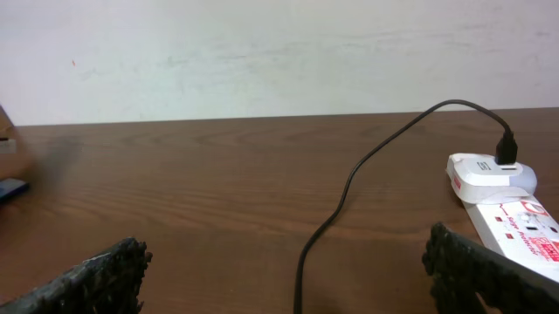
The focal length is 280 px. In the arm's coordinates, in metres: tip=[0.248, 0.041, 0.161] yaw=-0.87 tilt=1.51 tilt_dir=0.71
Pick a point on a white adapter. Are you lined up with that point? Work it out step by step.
White adapter: at (517, 227)
Spot straight below the gripper: below the picture
Offset right in the picture ≈ 0.209 m
Offset up in the picture ≈ 0.138 m
Picture right, in the arm's axes = (cos(yaw), sin(yaw)) = (cos(-0.87), sin(-0.87)) = (0.645, -0.764)
Picture up, in the arm's axes = (-sin(yaw), cos(yaw)) = (0.764, 0.645)
Move = offset right · picture right + offset up · picture up = 0.209 · (0.645, -0.764) + 0.138 · (0.764, 0.645) = (0.240, -0.071) m
Goal = tip + move = (0.248, 0.041) + (0.240, -0.071) = (0.488, -0.030) m
Distance to move = √(0.240² + (-0.071)²) = 0.250 m
Lined up (within 0.02 m)? 0.250 ≥ 0.02, so no
